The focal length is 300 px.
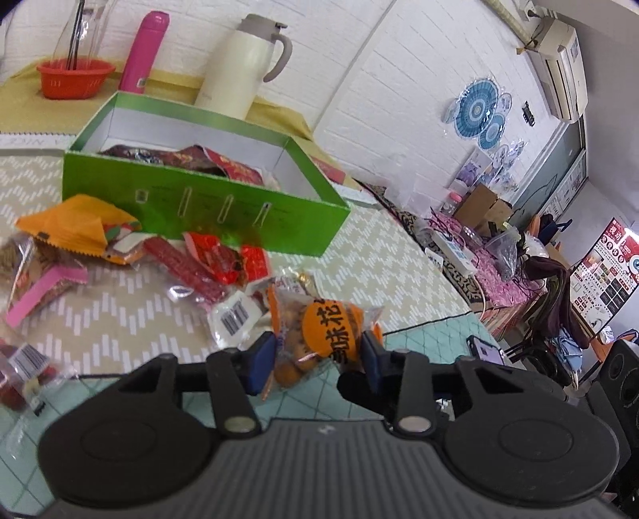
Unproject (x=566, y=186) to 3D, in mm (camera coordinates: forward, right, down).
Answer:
(2332, 2516, -840)

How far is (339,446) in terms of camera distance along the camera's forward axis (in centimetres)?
5.3

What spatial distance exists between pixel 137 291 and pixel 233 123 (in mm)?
291

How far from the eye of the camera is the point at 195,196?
21.8 centimetres

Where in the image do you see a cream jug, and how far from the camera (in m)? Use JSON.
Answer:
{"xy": [248, 64], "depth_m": 0.504}

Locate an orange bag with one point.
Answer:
[67, 231]

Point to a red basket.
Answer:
[74,78]

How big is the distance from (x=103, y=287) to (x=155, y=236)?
0.189 ft

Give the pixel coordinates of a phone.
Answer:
[485, 353]

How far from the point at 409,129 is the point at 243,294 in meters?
1.01

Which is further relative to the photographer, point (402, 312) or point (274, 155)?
point (274, 155)

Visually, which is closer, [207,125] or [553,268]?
[207,125]

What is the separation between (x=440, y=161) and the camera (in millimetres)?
1215

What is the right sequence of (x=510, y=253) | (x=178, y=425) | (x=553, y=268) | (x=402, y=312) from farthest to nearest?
(x=553, y=268) → (x=510, y=253) → (x=402, y=312) → (x=178, y=425)

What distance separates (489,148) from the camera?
1325 mm

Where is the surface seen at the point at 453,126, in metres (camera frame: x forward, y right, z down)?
(1.088, 0.528, -0.591)

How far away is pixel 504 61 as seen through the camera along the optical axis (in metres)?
0.92

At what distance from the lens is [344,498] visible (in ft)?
0.13

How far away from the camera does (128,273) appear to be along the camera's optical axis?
18.6 centimetres

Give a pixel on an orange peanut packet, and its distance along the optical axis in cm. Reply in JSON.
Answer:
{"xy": [323, 327], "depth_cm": 14.4}

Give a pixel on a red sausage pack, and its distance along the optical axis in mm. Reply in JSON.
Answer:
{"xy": [179, 263], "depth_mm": 196}

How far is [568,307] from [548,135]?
1215 mm

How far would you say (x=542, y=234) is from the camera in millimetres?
2389
